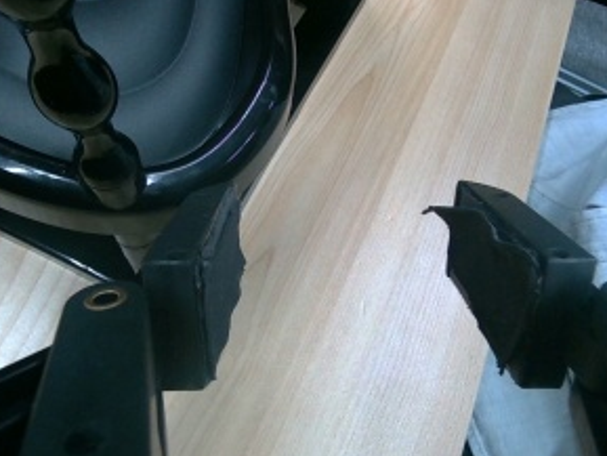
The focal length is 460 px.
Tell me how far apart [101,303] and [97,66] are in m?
0.047

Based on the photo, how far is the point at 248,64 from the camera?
0.151 meters

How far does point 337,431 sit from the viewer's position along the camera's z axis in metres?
0.210

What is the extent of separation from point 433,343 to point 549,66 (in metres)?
0.233

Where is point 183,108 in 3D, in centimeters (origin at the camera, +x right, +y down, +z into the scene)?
(-3.9, -3.9, 14.8)

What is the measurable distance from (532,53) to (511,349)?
12.58 inches

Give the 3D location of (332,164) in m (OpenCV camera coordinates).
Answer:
(0.018, -0.037, 0.268)

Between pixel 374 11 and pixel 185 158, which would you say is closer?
pixel 185 158

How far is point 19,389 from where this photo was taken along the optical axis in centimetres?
6.9

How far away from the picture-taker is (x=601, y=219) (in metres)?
0.254

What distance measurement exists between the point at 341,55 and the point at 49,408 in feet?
0.948

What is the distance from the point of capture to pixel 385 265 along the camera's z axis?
0.246m

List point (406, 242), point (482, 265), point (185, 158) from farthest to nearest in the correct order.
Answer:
1. point (406, 242)
2. point (185, 158)
3. point (482, 265)

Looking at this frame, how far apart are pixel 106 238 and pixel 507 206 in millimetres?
189

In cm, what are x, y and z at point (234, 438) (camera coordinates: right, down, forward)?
(-3.1, 9.4, 20.3)

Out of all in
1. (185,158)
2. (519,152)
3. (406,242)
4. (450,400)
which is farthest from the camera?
(519,152)

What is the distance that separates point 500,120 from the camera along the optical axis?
0.984 feet

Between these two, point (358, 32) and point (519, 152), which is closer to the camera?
point (519, 152)

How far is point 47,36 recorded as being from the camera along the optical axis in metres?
0.077

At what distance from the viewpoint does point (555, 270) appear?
75mm

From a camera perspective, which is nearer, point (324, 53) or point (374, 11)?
point (324, 53)

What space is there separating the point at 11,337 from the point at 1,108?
5.14 inches

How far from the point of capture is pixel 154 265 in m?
0.078
